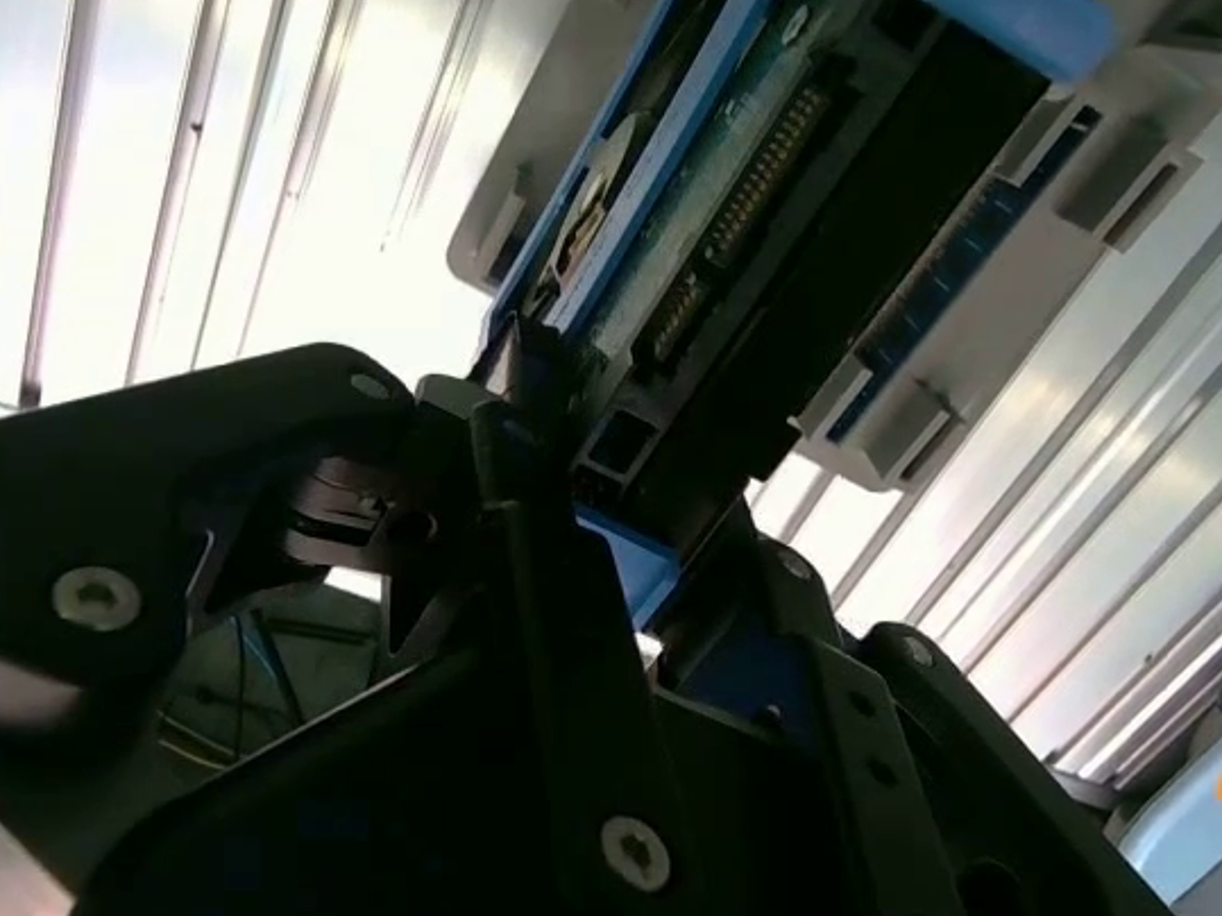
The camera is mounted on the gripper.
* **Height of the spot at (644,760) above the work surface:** 28.1 centimetres.
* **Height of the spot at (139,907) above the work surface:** 29.9 centimetres.
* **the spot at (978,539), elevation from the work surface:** 0.0 centimetres.
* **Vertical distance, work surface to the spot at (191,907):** 29.8 centimetres.
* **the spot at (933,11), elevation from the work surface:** 22.8 centimetres.
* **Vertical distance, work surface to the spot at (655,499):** 23.1 centimetres.
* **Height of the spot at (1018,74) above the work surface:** 23.1 centimetres.
